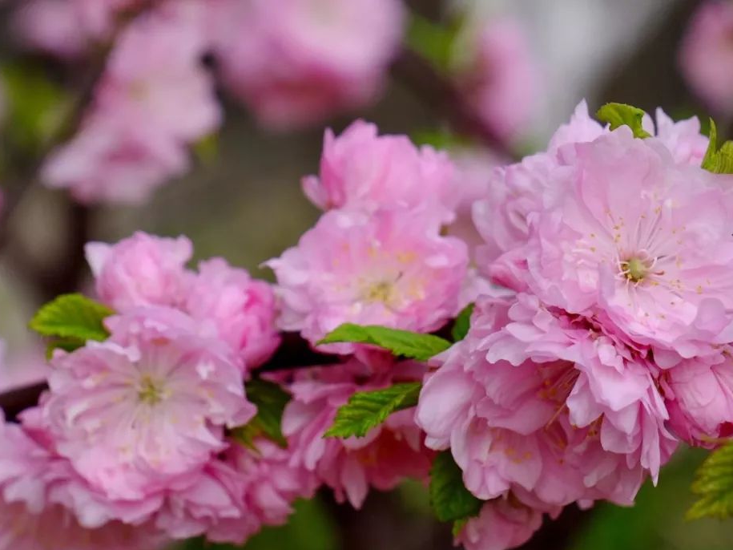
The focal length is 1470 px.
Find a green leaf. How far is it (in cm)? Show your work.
Location: (388, 340)
Opposite edges: (328, 333), (446, 347)
Size in the image = sqrt((446 - 328)^2 + (347 - 333)^2) = 119 px
Real size: about 1.7 cm
Distance = focal length * real size / size in the image = 1470 * 1.7 / 119 = 21.0 cm
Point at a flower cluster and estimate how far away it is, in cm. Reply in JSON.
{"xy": [600, 326], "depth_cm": 19.9}
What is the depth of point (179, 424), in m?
0.235
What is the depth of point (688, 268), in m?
0.205
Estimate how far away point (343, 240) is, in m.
0.232
